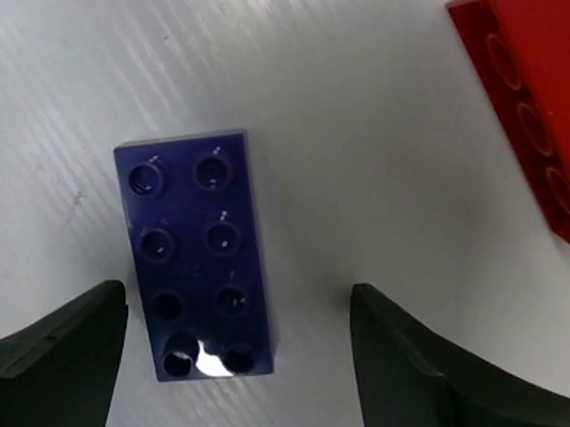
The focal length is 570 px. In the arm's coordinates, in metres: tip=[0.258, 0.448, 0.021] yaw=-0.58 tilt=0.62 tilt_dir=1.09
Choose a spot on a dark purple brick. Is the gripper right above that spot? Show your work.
Dark purple brick: pixel (198, 255)
Where the gripper would land: (235, 295)
Error right in the picture ~ -0.008 m
Error up in the picture ~ 0.012 m
Picture right, in the arm's axes = (cos(yaw), sin(yaw)) = (cos(-0.58), sin(-0.58)) = (0.836, -0.548)
Picture up, in the arm's axes = (-sin(yaw), cos(yaw)) = (0.548, 0.836)
Move = error right * picture right + error up * picture up = -0.008 * (0.836, -0.548) + 0.012 * (0.548, 0.836) = (0.000, 0.014) m
New position = tip + move = (0.258, 0.448) + (0.000, 0.014) = (0.258, 0.462) m
Distance to move = sqrt(0.000**2 + 0.014**2) = 0.014 m
Lined up (within 0.02 m)? 0.014 < 0.02, so yes
